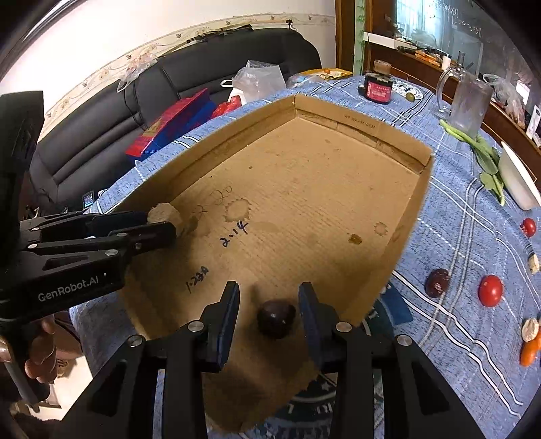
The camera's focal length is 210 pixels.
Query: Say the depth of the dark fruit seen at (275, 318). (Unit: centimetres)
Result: Depth: 12.0 centimetres.
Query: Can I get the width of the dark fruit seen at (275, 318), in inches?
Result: Around 1.0 inches across.
